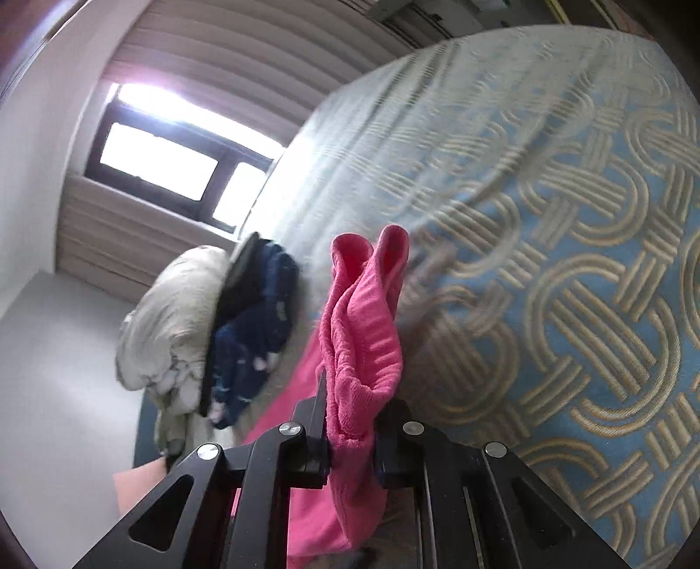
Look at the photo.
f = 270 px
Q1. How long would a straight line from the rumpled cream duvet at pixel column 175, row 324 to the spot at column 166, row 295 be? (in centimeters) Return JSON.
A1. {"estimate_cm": 16.3}

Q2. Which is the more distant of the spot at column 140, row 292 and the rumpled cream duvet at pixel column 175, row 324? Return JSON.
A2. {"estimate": "spot at column 140, row 292"}

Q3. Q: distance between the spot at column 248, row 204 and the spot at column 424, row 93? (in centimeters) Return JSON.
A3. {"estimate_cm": 209.9}

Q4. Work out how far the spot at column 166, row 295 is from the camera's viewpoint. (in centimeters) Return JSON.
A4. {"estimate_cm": 80.9}

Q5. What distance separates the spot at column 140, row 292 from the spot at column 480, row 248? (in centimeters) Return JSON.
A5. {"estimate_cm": 264.4}

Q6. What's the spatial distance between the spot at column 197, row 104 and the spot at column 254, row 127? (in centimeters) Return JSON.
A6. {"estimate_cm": 49.3}

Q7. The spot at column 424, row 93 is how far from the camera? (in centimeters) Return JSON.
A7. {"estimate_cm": 26.8}

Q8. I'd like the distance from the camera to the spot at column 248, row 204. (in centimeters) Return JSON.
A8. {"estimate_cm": 204.3}

